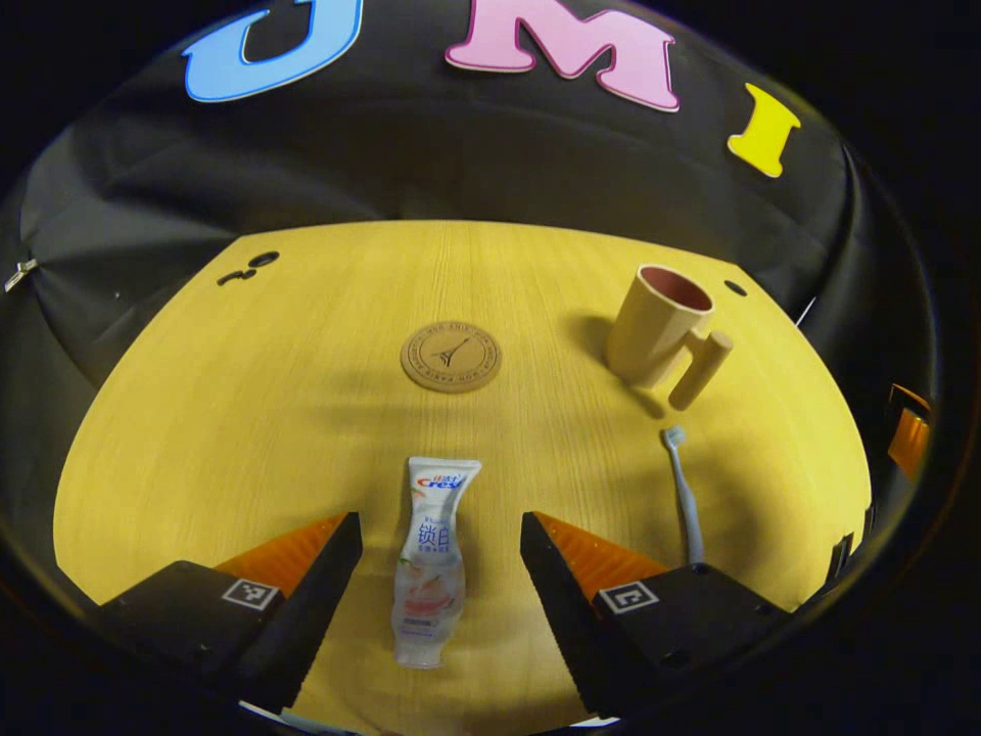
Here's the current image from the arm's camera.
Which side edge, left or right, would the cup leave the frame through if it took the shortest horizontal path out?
right
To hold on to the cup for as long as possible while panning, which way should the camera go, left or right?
right
